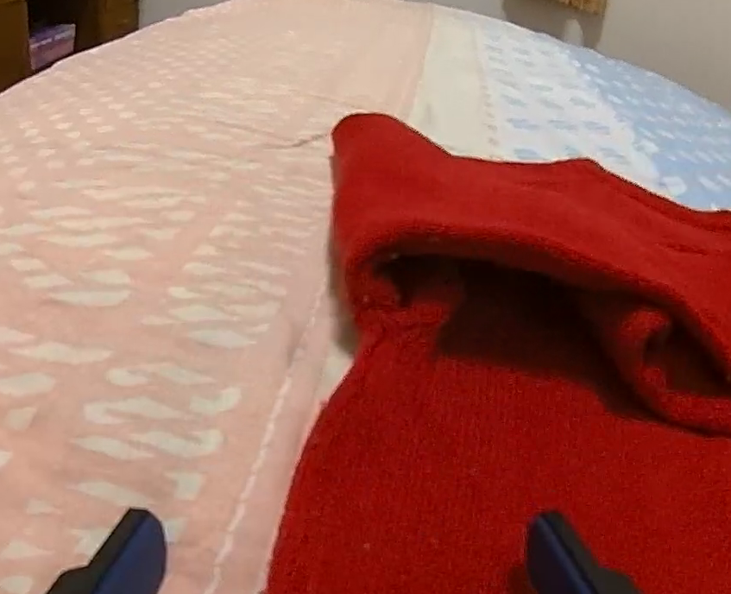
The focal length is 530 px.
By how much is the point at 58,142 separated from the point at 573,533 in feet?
1.050

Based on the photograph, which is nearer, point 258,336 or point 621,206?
point 258,336

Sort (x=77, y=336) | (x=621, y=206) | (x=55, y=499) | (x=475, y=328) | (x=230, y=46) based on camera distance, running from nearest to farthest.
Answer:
(x=55, y=499) → (x=77, y=336) → (x=475, y=328) → (x=621, y=206) → (x=230, y=46)

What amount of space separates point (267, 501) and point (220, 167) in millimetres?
190

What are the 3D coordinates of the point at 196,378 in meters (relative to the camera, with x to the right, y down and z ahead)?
(-0.051, 0.024, 0.151)

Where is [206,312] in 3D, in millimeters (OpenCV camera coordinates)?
(-54, 5, 175)

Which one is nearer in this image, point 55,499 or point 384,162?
point 55,499

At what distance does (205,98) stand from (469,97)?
0.788 feet

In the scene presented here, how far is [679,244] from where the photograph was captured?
26.9cm

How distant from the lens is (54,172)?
0.240 metres

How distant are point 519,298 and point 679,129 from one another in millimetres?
633

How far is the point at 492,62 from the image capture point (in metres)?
0.630

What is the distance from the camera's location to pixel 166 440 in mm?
131

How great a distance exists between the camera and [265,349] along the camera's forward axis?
16.6 cm

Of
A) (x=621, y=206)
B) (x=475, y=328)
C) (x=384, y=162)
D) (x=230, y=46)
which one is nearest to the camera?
(x=475, y=328)

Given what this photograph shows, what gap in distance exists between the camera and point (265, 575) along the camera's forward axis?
0.110 meters

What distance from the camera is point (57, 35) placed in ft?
5.115

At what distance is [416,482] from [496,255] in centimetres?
7.7

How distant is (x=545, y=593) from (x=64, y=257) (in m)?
0.198

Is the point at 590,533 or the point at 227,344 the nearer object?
the point at 590,533

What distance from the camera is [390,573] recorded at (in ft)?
0.362

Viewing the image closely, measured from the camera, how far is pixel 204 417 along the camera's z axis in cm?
14.0

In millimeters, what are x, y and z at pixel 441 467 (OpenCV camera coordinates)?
(21, 46, 138)
